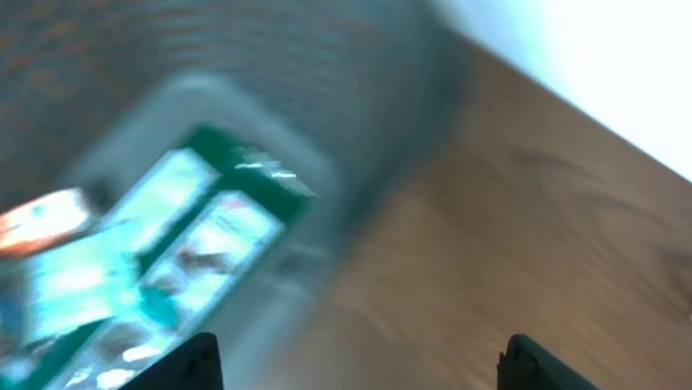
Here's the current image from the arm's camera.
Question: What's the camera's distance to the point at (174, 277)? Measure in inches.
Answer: 16.9 inches

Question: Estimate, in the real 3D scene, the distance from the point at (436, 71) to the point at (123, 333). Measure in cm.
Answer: 34.2 centimeters

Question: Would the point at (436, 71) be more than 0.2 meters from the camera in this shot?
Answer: yep

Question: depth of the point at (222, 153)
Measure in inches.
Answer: 18.6 inches

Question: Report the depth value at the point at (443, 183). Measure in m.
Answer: 0.526 meters

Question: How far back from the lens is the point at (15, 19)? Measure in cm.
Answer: 31.9 centimeters

